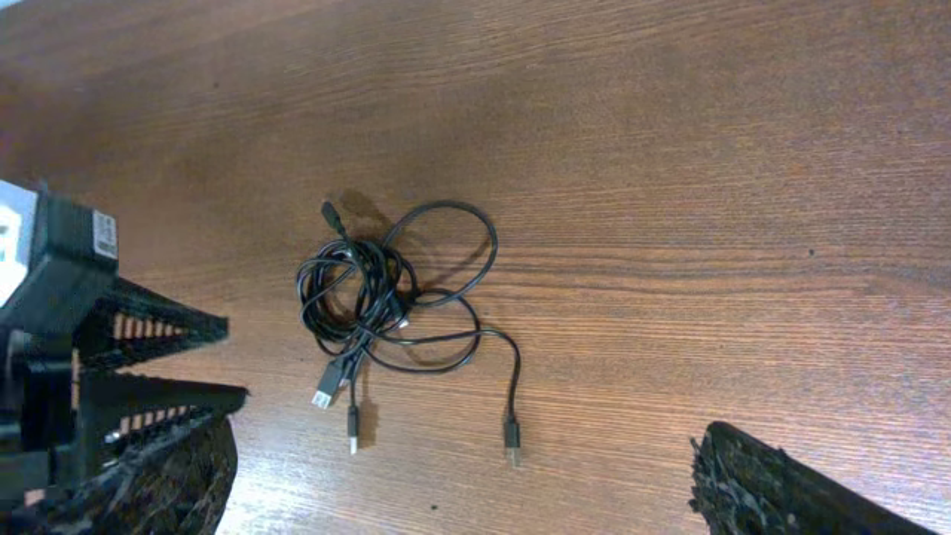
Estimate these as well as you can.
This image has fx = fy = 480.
Operator: To be placed on the small plug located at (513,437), does the label tag have to go down or up in the frame? Answer in JSON.
Robot: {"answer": "down"}
Operator: Toward which side edge of the image should the label tag be moved to line up with the gripper? Answer in JSON.
Robot: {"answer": "right"}
Operator: Judging by the photo, is the label tag more to the left or more to the right than the small plug? Answer in JSON.
Robot: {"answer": "left"}
